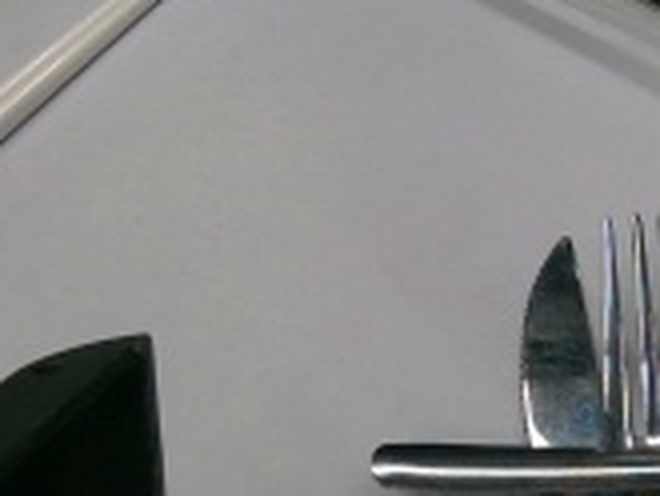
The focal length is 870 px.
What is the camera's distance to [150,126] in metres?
0.255

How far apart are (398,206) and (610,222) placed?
5.1cm

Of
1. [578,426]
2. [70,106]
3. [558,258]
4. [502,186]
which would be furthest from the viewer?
[70,106]

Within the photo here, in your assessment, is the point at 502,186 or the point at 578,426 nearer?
the point at 578,426

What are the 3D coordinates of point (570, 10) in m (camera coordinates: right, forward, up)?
(0.070, 0.249, 0.069)

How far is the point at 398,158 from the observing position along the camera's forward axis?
220 mm

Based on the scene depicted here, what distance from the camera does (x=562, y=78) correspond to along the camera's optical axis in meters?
0.227

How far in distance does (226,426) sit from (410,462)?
4.3 cm

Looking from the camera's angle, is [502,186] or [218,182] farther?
[218,182]

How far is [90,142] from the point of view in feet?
0.841

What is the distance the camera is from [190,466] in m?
0.170

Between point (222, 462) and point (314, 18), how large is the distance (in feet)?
0.511

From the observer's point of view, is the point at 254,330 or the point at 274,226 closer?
the point at 254,330

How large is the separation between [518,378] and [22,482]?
11.1 centimetres

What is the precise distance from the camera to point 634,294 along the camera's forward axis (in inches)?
6.72

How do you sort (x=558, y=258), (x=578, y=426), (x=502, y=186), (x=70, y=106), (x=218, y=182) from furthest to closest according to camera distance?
(x=70, y=106)
(x=218, y=182)
(x=502, y=186)
(x=558, y=258)
(x=578, y=426)

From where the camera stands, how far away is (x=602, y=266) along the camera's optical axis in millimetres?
180

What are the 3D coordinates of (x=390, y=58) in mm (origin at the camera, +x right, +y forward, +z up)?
(18, 252, 54)

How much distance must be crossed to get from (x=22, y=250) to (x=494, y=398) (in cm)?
12.7

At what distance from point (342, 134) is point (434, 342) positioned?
0.076m

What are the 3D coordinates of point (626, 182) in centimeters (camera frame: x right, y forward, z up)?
(6.9, 19.5, 1.6)

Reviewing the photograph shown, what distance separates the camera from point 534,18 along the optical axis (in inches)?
9.84

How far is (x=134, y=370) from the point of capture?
0.089 m
